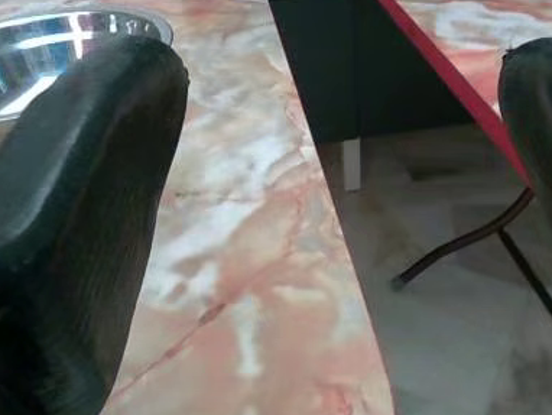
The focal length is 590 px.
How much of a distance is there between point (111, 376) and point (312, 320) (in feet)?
0.417

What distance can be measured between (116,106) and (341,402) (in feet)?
0.417

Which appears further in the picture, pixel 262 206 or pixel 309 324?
pixel 262 206

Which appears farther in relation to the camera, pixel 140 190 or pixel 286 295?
pixel 286 295

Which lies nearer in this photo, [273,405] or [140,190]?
[140,190]

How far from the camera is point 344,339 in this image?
0.191 meters

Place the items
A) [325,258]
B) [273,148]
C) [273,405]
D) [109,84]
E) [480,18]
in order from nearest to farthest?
[109,84] < [273,405] < [325,258] < [273,148] < [480,18]

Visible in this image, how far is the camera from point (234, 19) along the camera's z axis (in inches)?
17.44

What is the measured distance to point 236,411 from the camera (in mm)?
173

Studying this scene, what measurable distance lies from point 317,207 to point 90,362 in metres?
0.184

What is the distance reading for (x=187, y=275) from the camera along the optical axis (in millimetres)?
221

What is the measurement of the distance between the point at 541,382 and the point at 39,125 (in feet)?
3.737

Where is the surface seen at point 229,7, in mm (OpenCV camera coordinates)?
(-38, -162, 466)

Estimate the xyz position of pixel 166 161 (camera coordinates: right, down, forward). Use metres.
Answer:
(-0.017, -0.008, 0.095)

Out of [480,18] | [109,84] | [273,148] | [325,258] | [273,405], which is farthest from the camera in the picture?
[480,18]

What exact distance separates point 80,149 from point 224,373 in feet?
0.437

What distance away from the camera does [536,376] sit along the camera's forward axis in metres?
1.044

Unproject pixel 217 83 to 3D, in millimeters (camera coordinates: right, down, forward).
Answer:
(-35, -74, 348)

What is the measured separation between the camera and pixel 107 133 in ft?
0.222

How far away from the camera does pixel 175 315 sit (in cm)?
20.6

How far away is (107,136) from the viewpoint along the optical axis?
6.8 centimetres

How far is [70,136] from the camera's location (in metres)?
0.065

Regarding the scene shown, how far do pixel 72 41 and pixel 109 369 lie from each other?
0.294 metres
